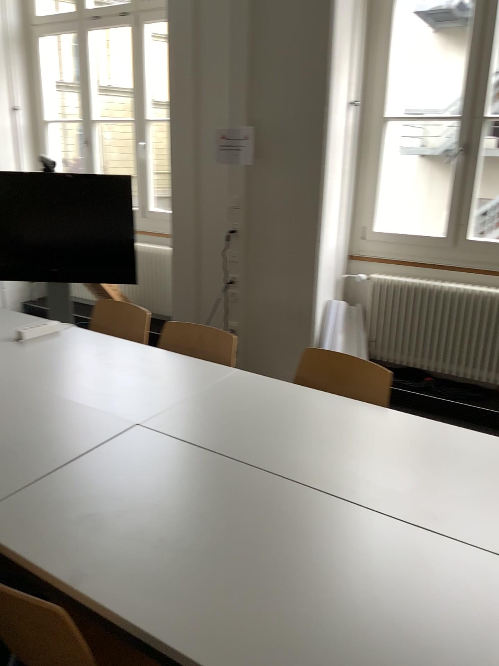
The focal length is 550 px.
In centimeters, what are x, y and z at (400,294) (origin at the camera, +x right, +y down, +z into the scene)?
(102, -21, 371)

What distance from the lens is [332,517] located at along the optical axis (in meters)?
1.37

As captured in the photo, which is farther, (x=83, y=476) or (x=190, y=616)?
(x=83, y=476)

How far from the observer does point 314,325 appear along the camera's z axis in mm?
3715

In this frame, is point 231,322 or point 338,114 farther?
point 231,322

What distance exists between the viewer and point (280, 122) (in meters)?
3.46

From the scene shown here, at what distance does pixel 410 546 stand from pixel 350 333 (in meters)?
2.65

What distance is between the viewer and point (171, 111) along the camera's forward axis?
3.84m

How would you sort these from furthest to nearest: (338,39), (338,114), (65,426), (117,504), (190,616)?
(338,114) > (338,39) > (65,426) > (117,504) > (190,616)

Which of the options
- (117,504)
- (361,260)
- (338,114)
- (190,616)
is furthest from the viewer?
(361,260)

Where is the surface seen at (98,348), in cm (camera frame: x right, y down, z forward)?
(-67, 10, 249)

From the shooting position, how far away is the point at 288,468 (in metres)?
1.59

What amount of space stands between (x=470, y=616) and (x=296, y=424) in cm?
85

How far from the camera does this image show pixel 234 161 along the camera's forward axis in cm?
354

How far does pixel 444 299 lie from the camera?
3.59 metres

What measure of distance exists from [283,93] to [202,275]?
4.41 feet

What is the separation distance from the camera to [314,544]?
50.2 inches

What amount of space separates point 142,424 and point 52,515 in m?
0.50

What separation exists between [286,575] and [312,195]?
8.71ft

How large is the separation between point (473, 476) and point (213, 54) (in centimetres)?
306

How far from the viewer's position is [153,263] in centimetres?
468

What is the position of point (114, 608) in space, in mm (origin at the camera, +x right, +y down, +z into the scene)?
(-264, 556, 1088)

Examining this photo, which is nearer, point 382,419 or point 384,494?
point 384,494
